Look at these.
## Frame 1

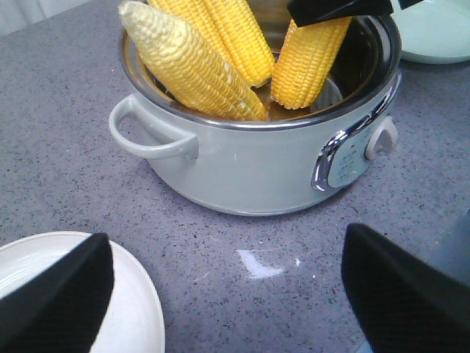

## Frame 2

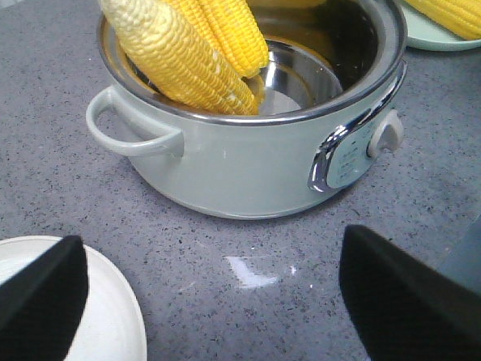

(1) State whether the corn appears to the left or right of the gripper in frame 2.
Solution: Left.
